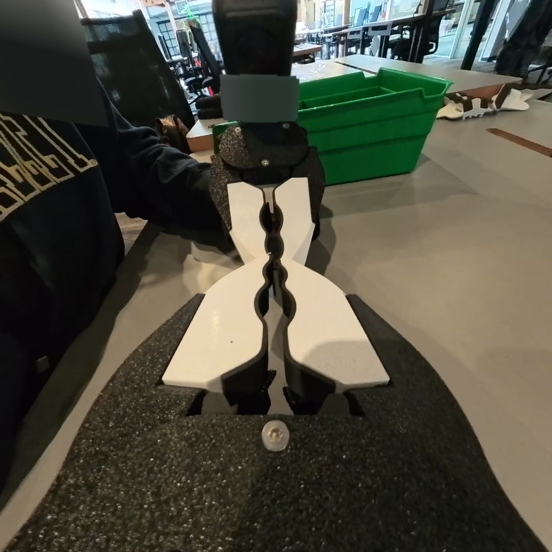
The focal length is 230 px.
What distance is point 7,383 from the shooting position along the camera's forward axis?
0.484 feet

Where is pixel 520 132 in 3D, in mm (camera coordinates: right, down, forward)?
(410, -240, 389)

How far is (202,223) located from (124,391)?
273 millimetres

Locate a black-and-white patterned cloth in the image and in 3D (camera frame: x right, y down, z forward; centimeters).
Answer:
(484, 104), at (40.4, -33.2, 44.9)

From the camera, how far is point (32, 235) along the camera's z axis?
0.559ft

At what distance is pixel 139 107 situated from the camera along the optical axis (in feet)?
3.419

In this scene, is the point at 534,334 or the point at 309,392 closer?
the point at 309,392

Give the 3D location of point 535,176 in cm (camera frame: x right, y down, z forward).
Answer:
(33.0, -12.6, 29.4)

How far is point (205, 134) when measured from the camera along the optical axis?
1.770 feet

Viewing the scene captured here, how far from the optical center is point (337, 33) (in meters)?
4.313

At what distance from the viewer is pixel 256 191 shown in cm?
17.7

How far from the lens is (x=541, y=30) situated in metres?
2.172

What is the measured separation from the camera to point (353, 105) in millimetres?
265

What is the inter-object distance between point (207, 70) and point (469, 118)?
443.1 centimetres

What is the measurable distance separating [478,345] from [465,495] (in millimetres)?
164

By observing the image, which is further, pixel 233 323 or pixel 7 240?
pixel 7 240

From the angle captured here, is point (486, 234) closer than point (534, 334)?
No

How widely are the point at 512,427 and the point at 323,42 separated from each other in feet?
22.536
